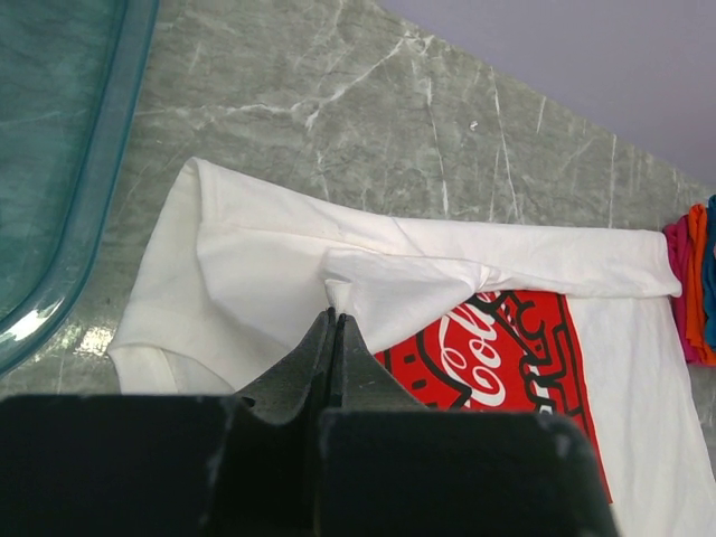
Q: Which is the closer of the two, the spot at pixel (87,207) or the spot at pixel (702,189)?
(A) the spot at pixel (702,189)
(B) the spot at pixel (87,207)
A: B
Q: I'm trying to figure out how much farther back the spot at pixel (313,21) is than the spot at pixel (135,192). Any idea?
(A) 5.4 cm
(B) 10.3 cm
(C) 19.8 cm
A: B
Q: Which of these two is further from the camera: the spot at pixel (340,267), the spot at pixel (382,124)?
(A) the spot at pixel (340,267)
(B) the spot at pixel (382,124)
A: B
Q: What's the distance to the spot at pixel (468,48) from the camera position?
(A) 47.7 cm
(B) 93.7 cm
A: A
